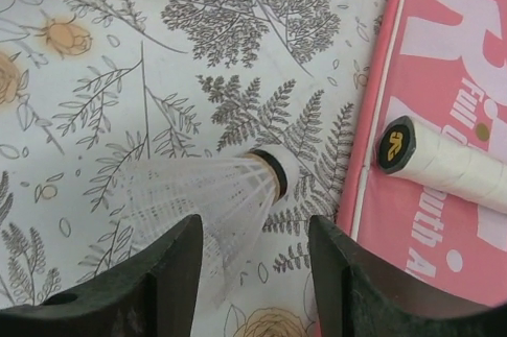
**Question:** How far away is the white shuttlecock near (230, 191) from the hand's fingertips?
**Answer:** 0.038 m

